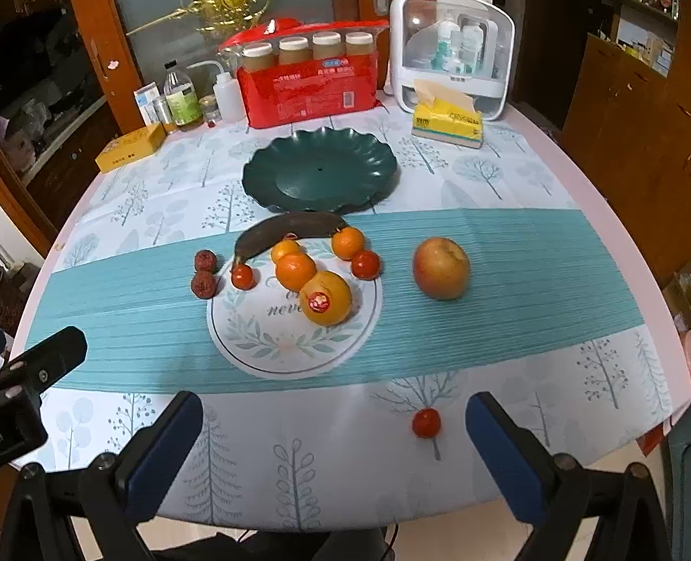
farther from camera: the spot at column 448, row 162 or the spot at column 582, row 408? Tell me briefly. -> Probably the spot at column 448, row 162.
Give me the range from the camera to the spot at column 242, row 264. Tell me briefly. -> The camera is 35.4 cm from the spot at column 242, row 264.
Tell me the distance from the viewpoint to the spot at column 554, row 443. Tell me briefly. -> Its depth is about 23.2 cm.
